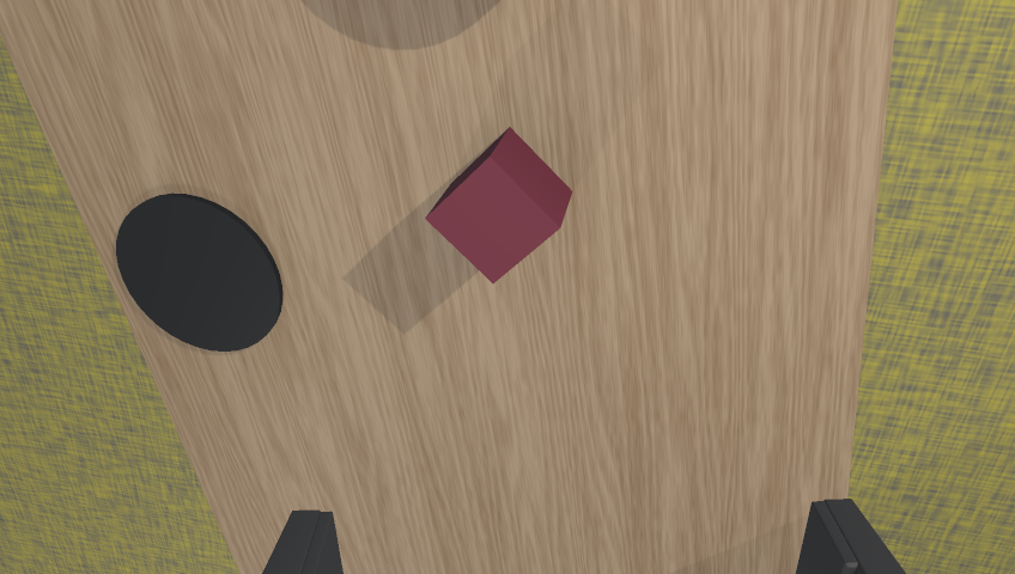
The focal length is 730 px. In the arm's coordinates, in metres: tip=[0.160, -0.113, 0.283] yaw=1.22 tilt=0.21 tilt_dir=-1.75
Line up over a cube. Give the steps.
Cube: at (502, 206)
Spot straight below the gripper: (631, 161)
Offset right in the image ≈ -0.049 m
Offset up in the image ≈ -0.007 m
Image right, in the arm's axes = (cos(yaw), sin(yaw)) = (cos(1.22), sin(1.22)) = (0.344, 0.939)
Image up, in the arm's axes = (-sin(yaw), cos(yaw)) = (-0.939, 0.344)
Move = offset right * image right + offset up * image up = -0.049 * (0.344, 0.939) + (-0.007) * (-0.939, 0.344) = (-0.010, -0.048) m
Target = tip + move = (0.160, -0.113) + (-0.010, -0.048) = (0.150, -0.161) m
Length of the move = sqrt((-0.010)^2 + (-0.048)^2) = 0.049 m
Lined up before moving (within 0.02 m)? 0.049 >= 0.02, so no
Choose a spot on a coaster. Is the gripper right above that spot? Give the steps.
Coaster: at (199, 272)
Spot straight below the gripper: (631, 161)
Offset right in the image ≈ -0.222 m
Offset up in the image ≈ -0.071 m
Image right, in the arm's axes = (cos(yaw), sin(yaw)) = (cos(1.22), sin(1.22)) = (0.344, 0.939)
Image up, in the arm's axes = (-sin(yaw), cos(yaw)) = (-0.939, 0.344)
Move = offset right * image right + offset up * image up = -0.222 * (0.344, 0.939) + (-0.071) * (-0.939, 0.344) = (-0.010, -0.233) m
Target = tip + move = (0.160, -0.113) + (-0.010, -0.233) = (0.150, -0.346) m
Length of the move = sqrt((-0.010)^2 + (-0.233)^2) = 0.233 m
Lined up (within 0.02 m)? 0.233 >= 0.02, so no
